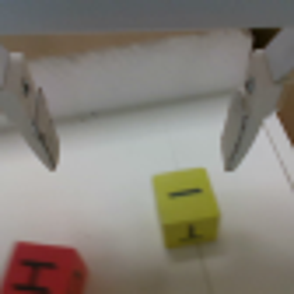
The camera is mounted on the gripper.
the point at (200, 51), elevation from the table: 49 mm
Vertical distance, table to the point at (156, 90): 16 mm
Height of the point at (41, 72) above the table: 52 mm
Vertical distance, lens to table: 233 mm
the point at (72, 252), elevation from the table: 34 mm
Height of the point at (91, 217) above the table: 0 mm
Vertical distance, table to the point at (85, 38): 81 mm
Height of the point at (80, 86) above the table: 33 mm
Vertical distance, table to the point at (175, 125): 0 mm
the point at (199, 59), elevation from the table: 42 mm
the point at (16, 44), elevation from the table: 83 mm
